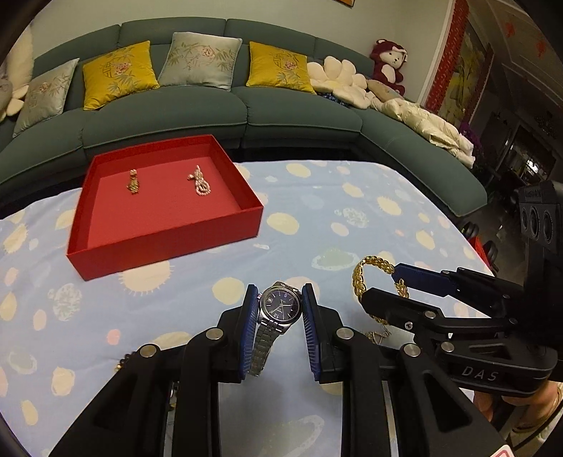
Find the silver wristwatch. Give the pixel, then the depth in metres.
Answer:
(279,307), 0.118 metres

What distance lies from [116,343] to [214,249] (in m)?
0.161

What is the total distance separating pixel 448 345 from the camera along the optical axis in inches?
2.74

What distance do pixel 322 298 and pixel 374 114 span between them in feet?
4.500

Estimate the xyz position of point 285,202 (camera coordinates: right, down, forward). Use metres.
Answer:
(0.006, -0.041, 0.357)

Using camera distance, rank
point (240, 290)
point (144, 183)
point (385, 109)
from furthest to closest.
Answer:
1. point (385, 109)
2. point (144, 183)
3. point (240, 290)

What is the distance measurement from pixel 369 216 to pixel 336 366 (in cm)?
35.6

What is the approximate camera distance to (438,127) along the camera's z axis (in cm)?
105.5

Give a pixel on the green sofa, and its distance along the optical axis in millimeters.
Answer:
(194, 107), 744 millimeters

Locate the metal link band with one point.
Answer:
(263, 349)

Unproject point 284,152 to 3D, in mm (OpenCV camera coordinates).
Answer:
(19, -458, 1291)

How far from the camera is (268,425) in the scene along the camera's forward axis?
5.29 inches

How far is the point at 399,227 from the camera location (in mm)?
384

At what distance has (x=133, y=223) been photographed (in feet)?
0.853

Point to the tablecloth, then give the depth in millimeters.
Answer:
[370, 219], 380 millimeters

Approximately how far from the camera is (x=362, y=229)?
1.156 ft

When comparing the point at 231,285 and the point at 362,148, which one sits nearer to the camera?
the point at 231,285

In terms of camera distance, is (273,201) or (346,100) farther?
(346,100)

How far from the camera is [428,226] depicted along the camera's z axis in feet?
1.370

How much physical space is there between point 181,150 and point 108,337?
0.344 metres

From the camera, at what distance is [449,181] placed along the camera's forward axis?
2.605 feet

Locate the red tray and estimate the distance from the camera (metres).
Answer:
(165, 243), 0.216 metres
